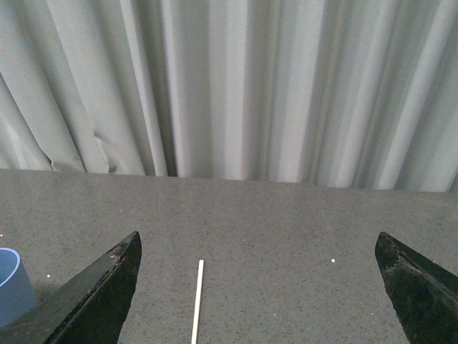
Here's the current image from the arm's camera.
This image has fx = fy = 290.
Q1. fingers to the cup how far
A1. Around 13.2in

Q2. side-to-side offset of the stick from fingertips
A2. Left: 2.1in

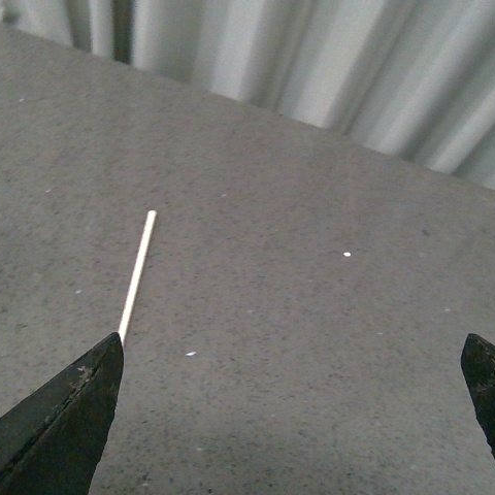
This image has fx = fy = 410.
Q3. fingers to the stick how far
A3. Around 12.6in

